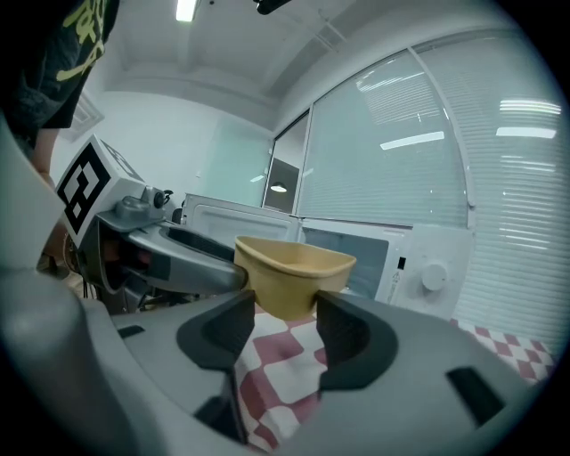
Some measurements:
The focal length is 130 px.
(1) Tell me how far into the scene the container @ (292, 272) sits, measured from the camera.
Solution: Around 85 mm.
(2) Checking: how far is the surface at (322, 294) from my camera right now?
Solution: Around 86 mm.
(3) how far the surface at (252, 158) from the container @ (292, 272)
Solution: Around 2107 mm.
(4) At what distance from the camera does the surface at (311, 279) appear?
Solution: Around 88 mm.
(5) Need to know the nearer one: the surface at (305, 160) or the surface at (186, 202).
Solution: The surface at (186, 202).
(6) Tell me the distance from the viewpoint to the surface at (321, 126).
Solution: Around 1001 mm.
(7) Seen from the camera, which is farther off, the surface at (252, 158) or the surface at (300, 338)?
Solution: The surface at (252, 158).
